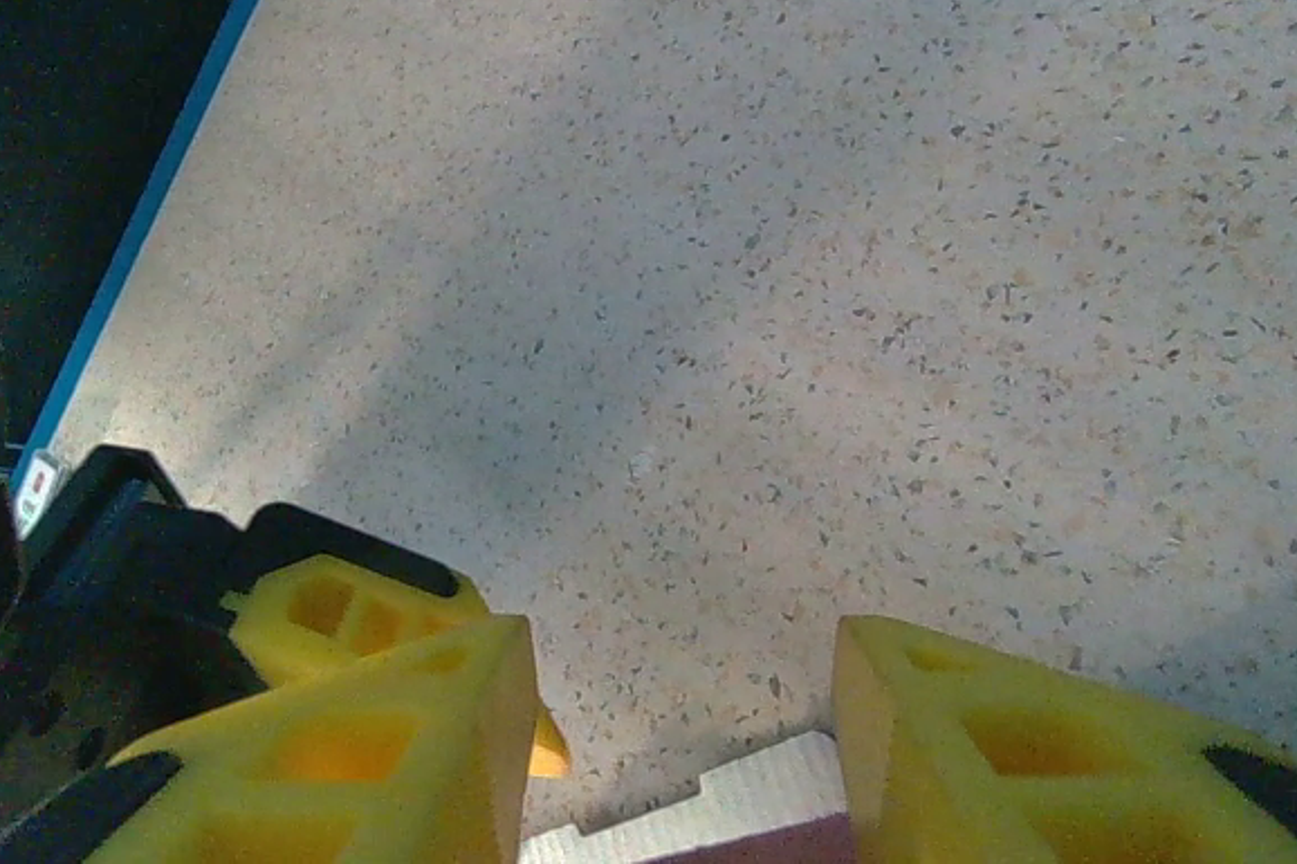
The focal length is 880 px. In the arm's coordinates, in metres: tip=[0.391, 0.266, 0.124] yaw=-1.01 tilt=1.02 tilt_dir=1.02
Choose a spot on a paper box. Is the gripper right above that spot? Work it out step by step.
Paper box: at (714, 826)
Going straight down, the gripper lands at: (1011, 682)
Offset right in the image ≈ -0.074 m
Offset up in the image ≈ -0.030 m
Image right, in the arm's axes = (cos(yaw), sin(yaw)) = (cos(-1.01), sin(-1.01)) = (0.532, -0.847)
Image up, in the arm's axes = (-sin(yaw), cos(yaw)) = (0.847, 0.532)
Move = offset right × image right + offset up × image up = -0.074 × (0.532, -0.847) + (-0.030) × (0.847, 0.532) = (-0.065, 0.047) m
New position = tip + move = (0.391, 0.266) + (-0.065, 0.047) = (0.326, 0.313) m
Distance to move = √((-0.065)² + 0.047²) = 0.080 m
Lined up (within 0.02 m)? 0.080 ≥ 0.02, so no
